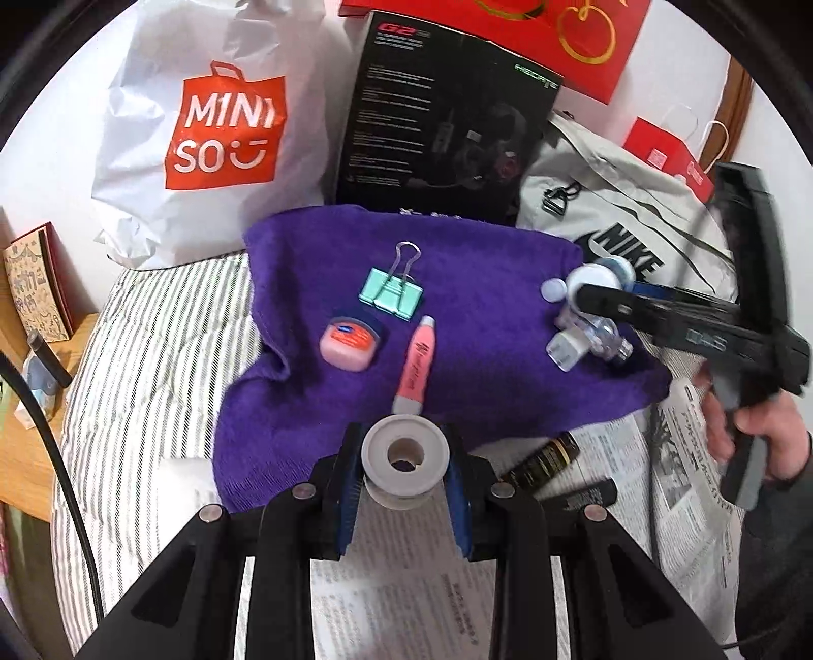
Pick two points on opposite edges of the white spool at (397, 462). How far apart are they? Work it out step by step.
Physical size ≈ 2.7 cm
Edge pixels: (362, 462), (448, 462)
Apparent size = 448 - 362 = 86 px
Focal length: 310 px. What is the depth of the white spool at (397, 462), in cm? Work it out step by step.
Depth = focal length · physical size / apparent size = 310 · 2.7 / 86 = 9.7 cm
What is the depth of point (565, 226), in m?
0.326
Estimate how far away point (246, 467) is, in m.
0.121
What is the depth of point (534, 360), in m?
0.239
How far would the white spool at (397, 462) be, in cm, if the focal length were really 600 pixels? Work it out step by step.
Depth = focal length · physical size / apparent size = 600 · 2.7 / 86 = 18.8 cm
